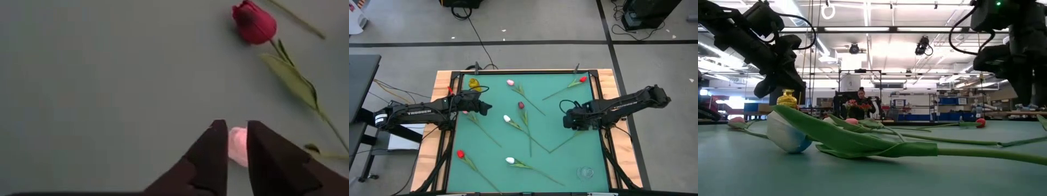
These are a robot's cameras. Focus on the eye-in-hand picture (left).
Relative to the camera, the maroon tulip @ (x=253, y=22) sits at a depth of two hundred sixty-eight millimetres.
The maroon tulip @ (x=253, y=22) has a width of thirty-five millimetres.
